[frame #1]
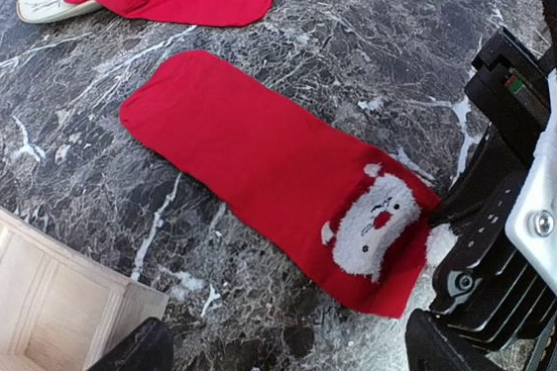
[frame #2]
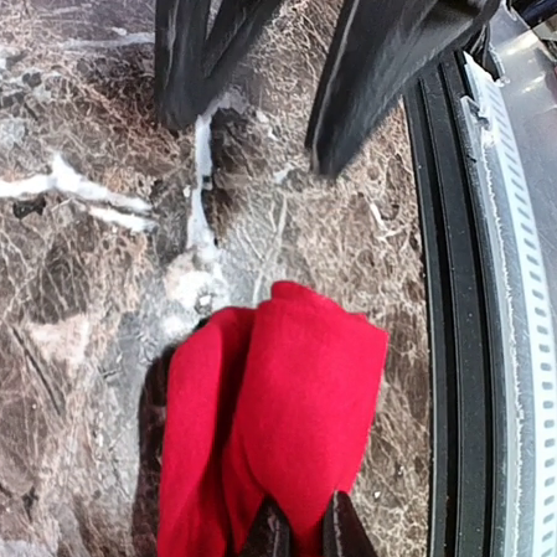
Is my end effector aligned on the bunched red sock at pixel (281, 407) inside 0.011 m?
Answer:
no
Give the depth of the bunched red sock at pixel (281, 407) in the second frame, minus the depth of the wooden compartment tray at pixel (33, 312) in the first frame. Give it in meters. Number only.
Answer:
-0.064
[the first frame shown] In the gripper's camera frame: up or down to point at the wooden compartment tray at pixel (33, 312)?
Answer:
down
